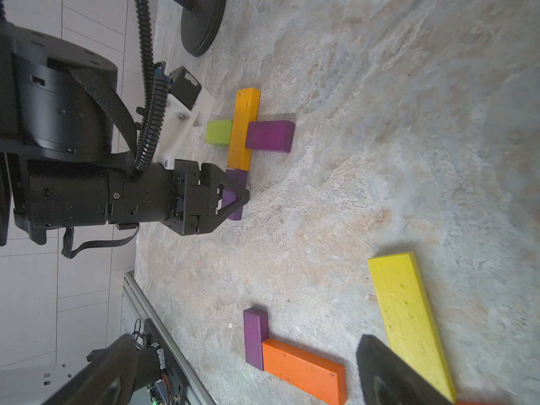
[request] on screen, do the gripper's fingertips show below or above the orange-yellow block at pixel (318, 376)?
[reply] The gripper's fingertips appear above the orange-yellow block at pixel (318, 376) in the photo.
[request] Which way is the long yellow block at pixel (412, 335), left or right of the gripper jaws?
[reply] The answer is right.
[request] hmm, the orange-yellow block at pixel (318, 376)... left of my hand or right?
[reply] Right for the orange-yellow block at pixel (318, 376).
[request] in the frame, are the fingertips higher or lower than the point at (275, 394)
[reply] The fingertips are higher in the frame.
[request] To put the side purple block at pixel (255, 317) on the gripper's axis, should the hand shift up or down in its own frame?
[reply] In the gripper's frame, the vertical direction toward the side purple block at pixel (255, 317) is down.
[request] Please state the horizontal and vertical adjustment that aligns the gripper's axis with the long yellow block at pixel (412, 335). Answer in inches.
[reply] It's 5 inches to the right and 2 inches down in the gripper's frame.
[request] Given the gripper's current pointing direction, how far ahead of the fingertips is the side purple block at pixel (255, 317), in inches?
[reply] 5 inches or so.
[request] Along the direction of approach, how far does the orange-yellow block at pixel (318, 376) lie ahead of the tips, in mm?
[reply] 64 millimetres ahead.
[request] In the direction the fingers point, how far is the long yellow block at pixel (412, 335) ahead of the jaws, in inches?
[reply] Something like 2 inches.
